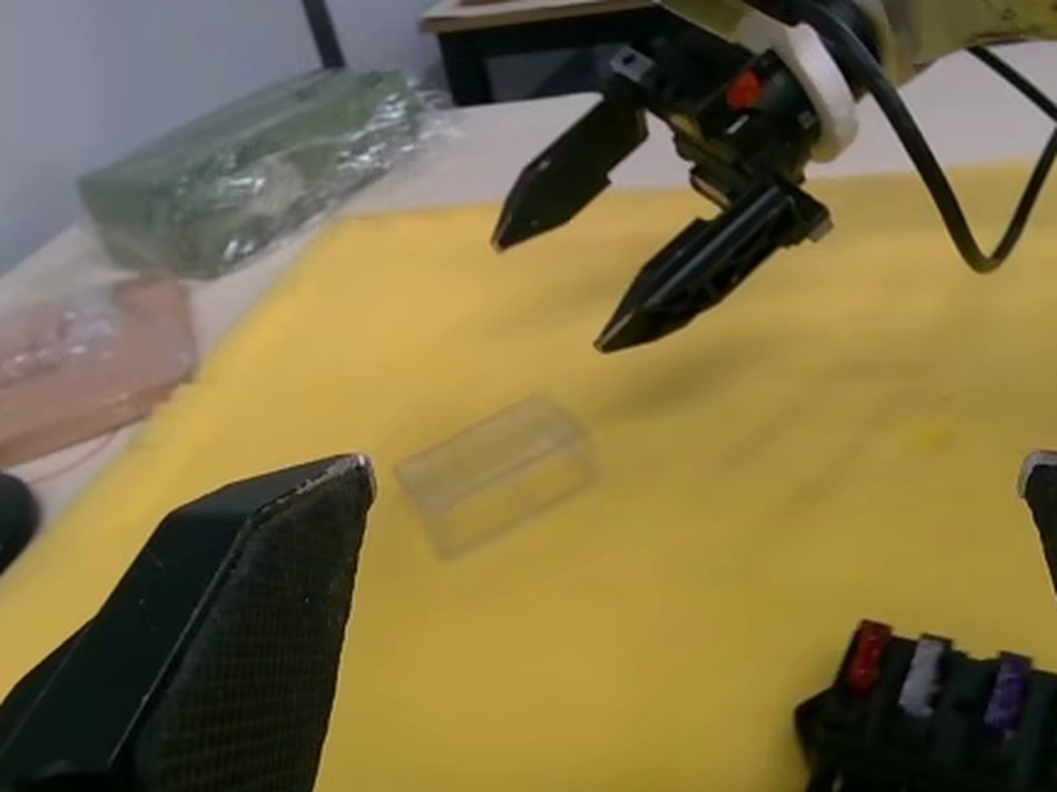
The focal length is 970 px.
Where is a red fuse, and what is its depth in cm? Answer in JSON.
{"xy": [872, 636], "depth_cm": 23.6}
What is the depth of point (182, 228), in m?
0.598
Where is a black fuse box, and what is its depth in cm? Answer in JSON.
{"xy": [960, 763], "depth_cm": 20.9}
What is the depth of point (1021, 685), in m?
0.216
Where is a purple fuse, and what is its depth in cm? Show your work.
Location: (1004, 710)
Edge pixels: (996, 739), (1018, 656)
Size in the image = √((1018 − 996)² + (739 − 656)²) = 86 px
True size ≈ 2.0 cm
Distance = focal length × true size ÷ size in the image = 970 × 2.0 ÷ 86 = 22.6 cm
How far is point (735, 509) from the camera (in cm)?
32.9
